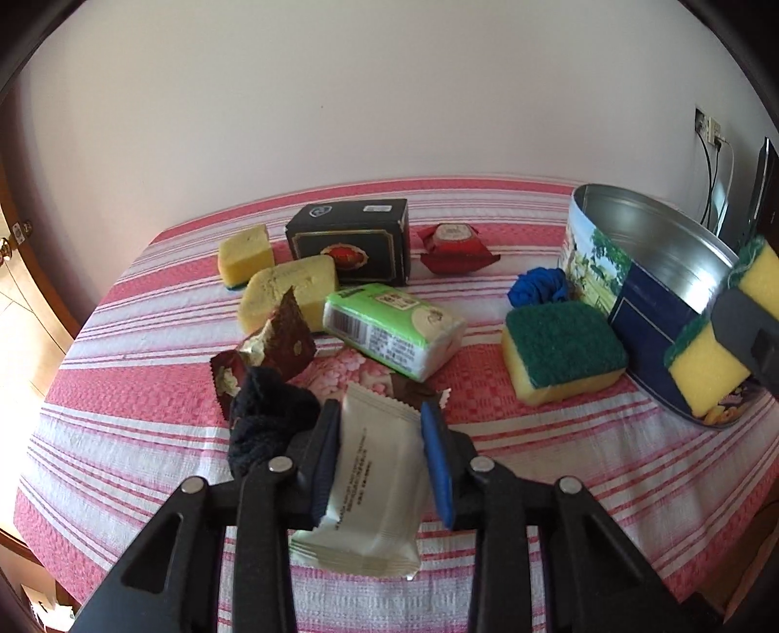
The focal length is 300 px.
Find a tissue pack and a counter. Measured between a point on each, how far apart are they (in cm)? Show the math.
Tissue pack: at (395, 329), depth ~ 14.3 cm
Counter: at (584, 468), depth ~ 11.3 cm
Offset across the image ~ 11.9 cm
Depth offset = 14.3 - 11.3 = 3.0 cm
Total distance = sqrt(offset across the image**2 + depth offset**2) = sqrt(11.9**2 + 3.0**2) = 12.3 cm
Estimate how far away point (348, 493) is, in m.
0.092
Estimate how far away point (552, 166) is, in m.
0.419
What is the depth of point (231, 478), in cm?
13.0
